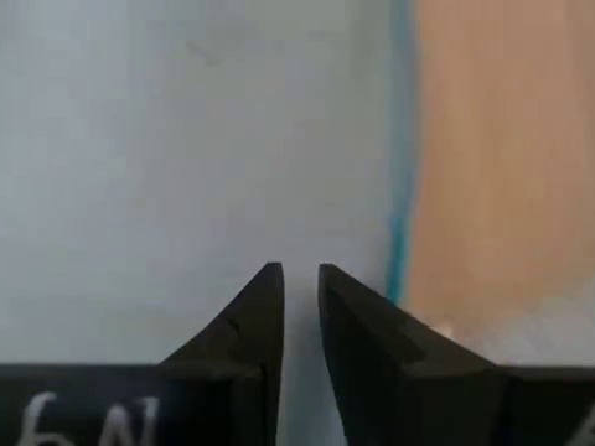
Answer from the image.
Checking the surface at (x=74, y=294) against the surface at (x=175, y=109), the one with less depth is the surface at (x=74, y=294).
As the crow flies, the surface at (x=74, y=294) to the surface at (x=439, y=358) is 0.103 m.
The distance between the lens and the surface at (x=77, y=108) is 0.137 m.
